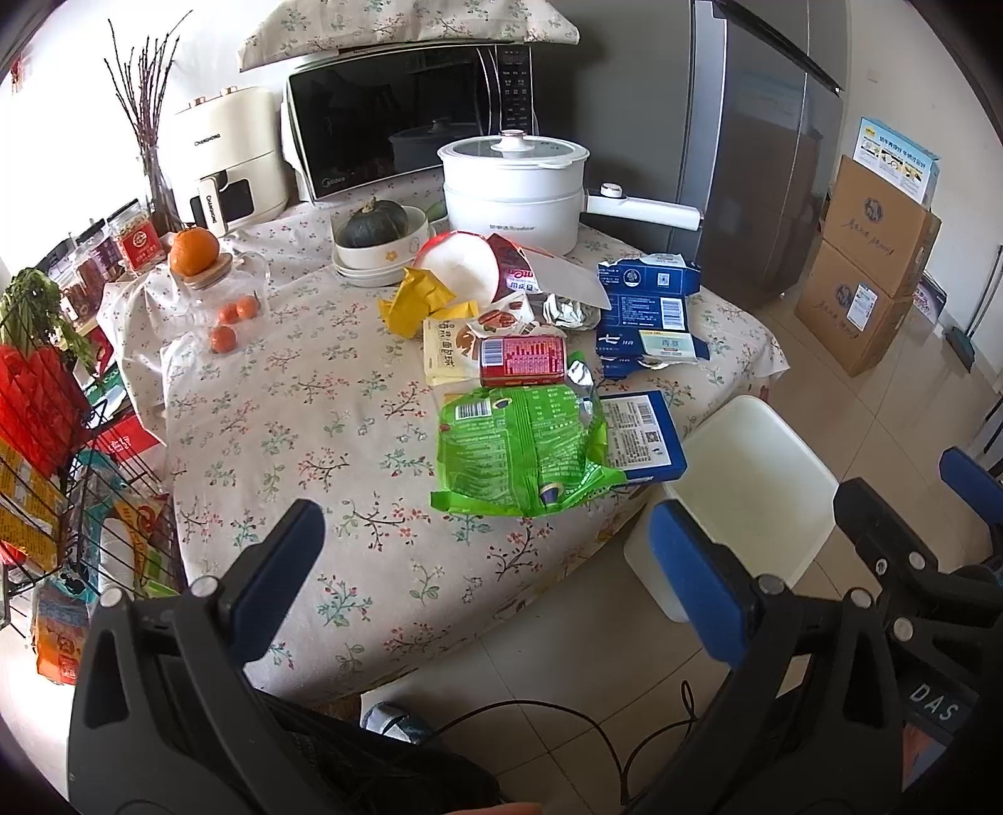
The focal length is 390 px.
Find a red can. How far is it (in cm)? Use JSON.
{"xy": [524, 368], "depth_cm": 37.1}
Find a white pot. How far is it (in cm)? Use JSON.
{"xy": [511, 182], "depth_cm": 46.5}
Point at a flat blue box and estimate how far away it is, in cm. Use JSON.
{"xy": [640, 436], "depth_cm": 32.3}
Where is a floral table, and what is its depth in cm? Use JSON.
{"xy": [301, 439], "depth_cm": 37.7}
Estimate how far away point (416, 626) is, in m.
0.252
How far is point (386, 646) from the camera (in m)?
0.241
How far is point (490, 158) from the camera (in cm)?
45.0
